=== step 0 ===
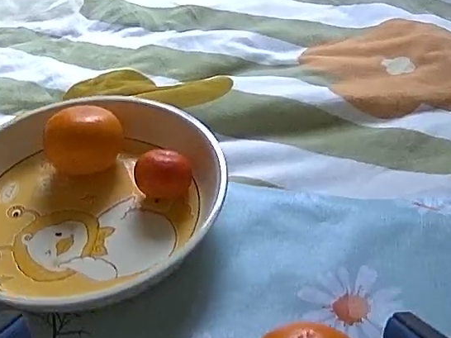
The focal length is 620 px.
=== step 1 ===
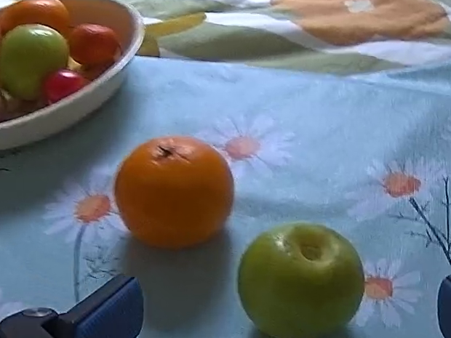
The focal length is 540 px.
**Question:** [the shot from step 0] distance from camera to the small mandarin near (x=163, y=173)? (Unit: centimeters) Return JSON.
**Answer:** {"answer_cm": 40.5}

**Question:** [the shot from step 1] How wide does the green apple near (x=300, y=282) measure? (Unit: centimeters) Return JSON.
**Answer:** {"answer_cm": 5.4}

